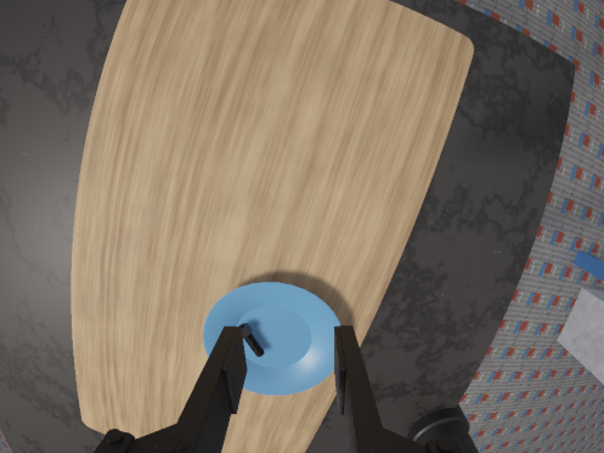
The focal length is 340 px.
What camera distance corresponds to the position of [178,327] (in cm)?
34.3

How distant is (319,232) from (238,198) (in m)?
0.080

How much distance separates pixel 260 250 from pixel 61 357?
332 millimetres

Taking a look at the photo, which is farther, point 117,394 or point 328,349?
point 117,394

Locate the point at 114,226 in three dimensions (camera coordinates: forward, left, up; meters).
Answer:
(0.311, 0.190, 0.000)

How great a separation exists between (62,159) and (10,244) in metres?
0.148

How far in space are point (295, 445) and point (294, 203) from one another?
33.2cm

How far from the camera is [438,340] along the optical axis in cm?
35.7

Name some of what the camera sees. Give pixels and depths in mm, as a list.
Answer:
- plate (280,334): 342 mm
- bolt (250,339): 330 mm

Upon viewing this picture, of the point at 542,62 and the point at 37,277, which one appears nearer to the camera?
the point at 542,62

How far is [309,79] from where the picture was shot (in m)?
0.277

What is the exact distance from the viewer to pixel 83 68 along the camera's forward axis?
0.876ft

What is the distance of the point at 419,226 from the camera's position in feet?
1.043

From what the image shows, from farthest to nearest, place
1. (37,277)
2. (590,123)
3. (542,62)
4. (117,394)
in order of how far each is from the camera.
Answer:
(590,123) → (117,394) → (37,277) → (542,62)

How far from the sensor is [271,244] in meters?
0.318

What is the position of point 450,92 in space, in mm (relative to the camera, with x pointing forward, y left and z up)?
(280, -137, 125)

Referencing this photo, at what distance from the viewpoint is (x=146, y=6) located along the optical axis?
0.252 metres

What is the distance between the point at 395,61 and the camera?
27.3cm
